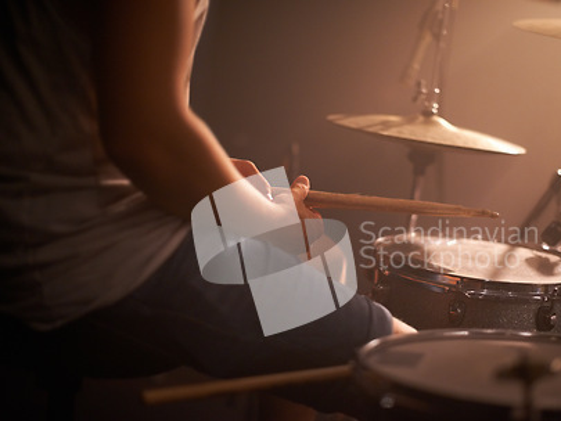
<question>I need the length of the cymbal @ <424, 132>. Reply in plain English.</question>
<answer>around 0.40 m</answer>
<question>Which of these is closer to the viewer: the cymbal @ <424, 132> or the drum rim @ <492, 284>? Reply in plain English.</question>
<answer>The drum rim is in front.</answer>
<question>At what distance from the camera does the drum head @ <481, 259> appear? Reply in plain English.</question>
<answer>Maybe 2.03 m.</answer>
